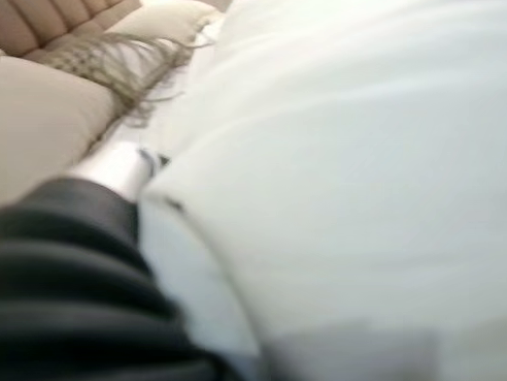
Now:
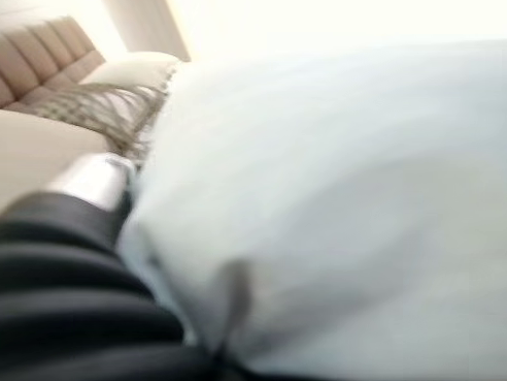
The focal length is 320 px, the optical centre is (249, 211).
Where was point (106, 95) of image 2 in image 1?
[119, 47]
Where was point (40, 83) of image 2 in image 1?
[68, 29]
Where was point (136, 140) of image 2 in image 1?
[144, 98]
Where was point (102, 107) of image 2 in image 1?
[112, 60]
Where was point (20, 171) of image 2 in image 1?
[10, 123]
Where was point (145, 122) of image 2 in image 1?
[159, 78]
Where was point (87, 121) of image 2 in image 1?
[96, 74]
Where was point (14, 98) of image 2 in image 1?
[38, 45]
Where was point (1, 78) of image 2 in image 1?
[26, 24]
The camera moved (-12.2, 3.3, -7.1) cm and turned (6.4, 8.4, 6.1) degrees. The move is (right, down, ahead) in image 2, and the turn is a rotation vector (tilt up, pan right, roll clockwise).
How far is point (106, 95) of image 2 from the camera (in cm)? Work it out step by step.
Same point in image 1: (119, 47)
Lens distortion: too large to triangulate
Depth ≈ 101.3 cm
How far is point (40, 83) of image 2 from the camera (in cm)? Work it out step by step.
Same point in image 1: (68, 29)
Lens distortion: too large to triangulate
Depth ≈ 125.8 cm
